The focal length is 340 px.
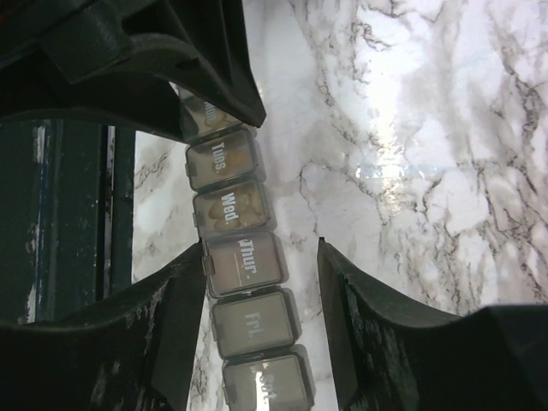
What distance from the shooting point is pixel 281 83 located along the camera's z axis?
0.270 m

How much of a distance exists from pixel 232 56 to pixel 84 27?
9.2 centimetres

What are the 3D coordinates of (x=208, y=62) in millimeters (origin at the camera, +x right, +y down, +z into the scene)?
(-26, -55, 126)

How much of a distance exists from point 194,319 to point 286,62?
220mm

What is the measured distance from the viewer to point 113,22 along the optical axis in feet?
0.250

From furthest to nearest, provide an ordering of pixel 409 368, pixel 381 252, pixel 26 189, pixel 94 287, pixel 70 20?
pixel 26 189
pixel 94 287
pixel 381 252
pixel 70 20
pixel 409 368

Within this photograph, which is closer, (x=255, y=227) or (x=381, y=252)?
(x=255, y=227)

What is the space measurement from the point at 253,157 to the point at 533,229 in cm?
19.0

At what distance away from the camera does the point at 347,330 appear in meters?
0.088

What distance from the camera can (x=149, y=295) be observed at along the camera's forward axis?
88mm

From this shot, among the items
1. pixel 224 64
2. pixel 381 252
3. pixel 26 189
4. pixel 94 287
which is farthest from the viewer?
pixel 26 189

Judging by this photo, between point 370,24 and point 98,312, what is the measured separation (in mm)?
270

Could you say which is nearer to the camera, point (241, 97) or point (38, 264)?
point (241, 97)

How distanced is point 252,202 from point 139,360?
10.1 cm

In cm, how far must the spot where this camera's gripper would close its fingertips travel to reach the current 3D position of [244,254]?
1.4

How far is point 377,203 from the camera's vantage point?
0.243m

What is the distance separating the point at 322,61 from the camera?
263 millimetres

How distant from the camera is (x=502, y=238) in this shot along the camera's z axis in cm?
22.2

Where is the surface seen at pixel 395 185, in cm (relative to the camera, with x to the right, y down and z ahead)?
(8.5, -1.6, 24.1)

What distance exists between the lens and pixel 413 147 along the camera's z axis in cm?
24.1

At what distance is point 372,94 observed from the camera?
0.252 metres

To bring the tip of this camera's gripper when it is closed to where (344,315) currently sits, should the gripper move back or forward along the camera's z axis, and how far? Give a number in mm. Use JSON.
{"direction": "back", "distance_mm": 58}

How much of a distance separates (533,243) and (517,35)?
5.68 inches

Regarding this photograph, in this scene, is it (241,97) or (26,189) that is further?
(26,189)

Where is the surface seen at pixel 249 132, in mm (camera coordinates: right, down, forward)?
(-14, -40, 178)

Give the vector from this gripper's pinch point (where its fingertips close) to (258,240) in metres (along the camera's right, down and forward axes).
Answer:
(-0.003, -0.004, 0.011)

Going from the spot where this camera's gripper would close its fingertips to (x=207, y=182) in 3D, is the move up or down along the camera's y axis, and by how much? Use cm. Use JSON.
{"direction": "up", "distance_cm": 3.2}
